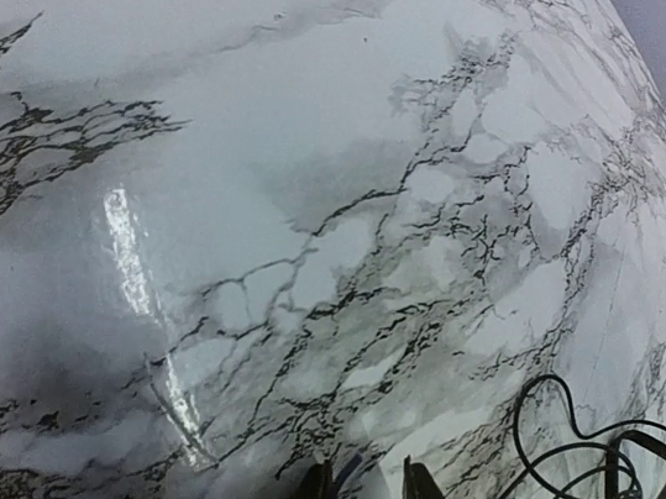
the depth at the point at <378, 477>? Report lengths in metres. It's roughly 0.102m from the lens.
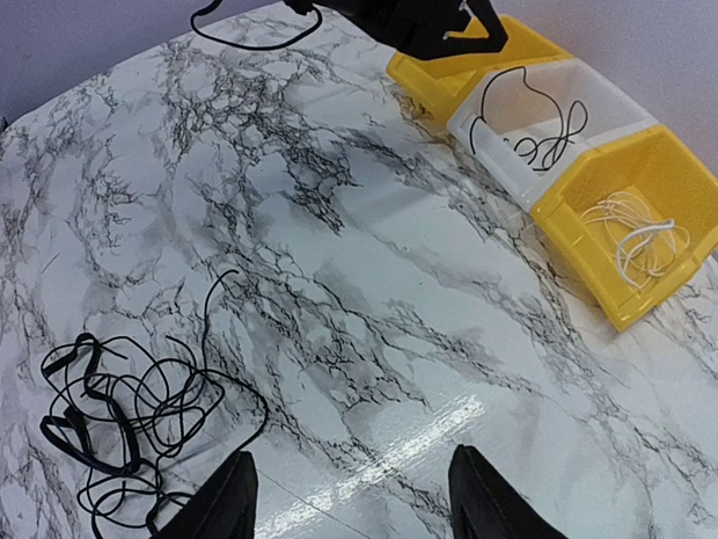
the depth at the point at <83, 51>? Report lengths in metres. It's roughly 0.531m from the lens.
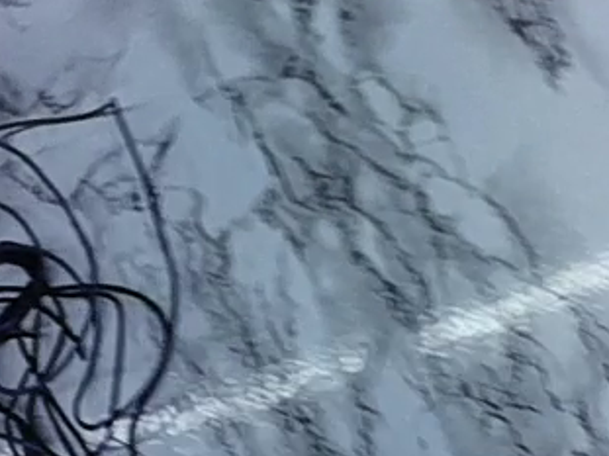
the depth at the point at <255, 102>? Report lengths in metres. It's roughly 0.229m from the lens.
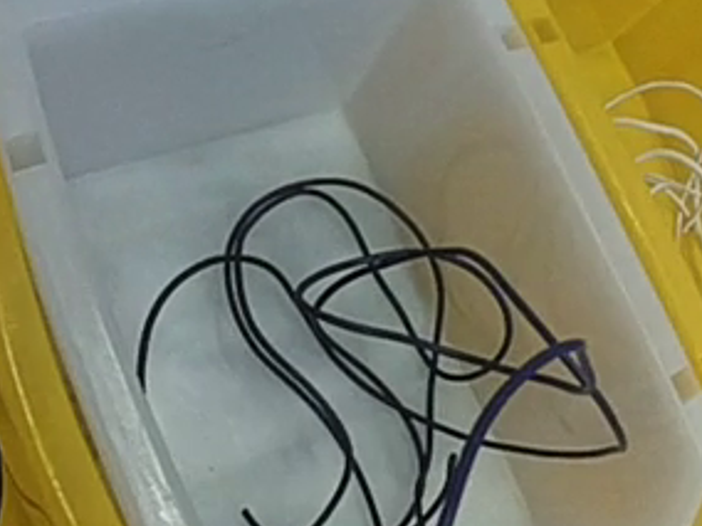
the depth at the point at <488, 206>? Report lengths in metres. It's roughly 0.207m from the lens.
